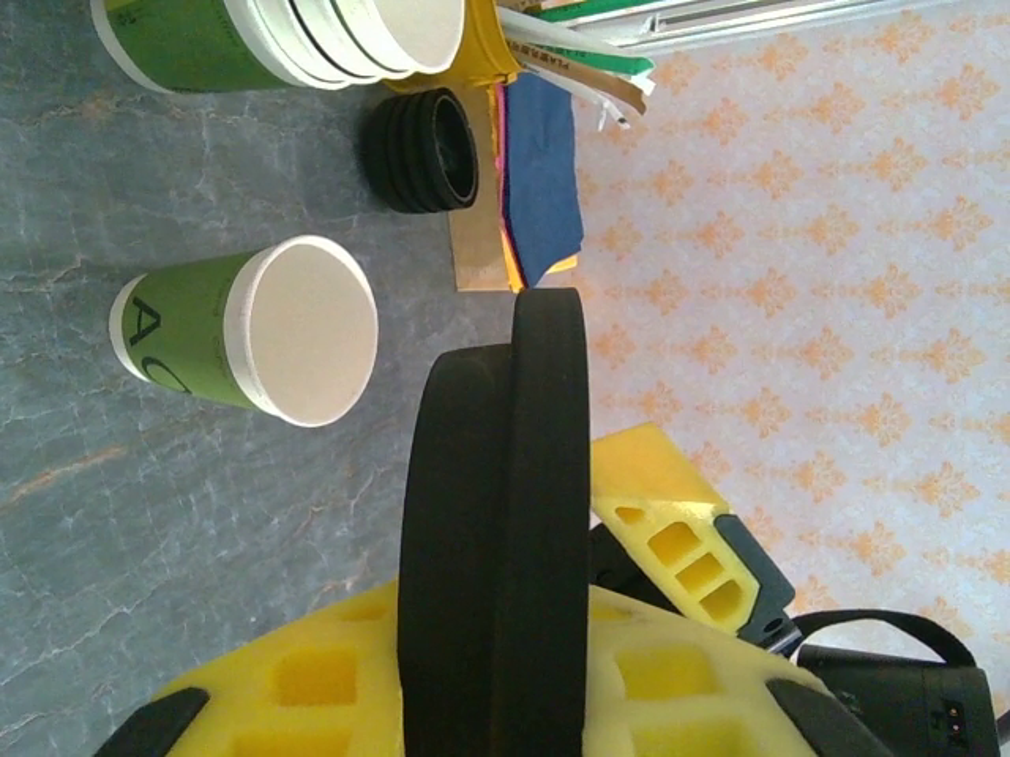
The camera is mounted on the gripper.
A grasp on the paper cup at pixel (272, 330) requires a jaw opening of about 7.1 cm.
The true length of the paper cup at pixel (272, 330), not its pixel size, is 12.2 cm.
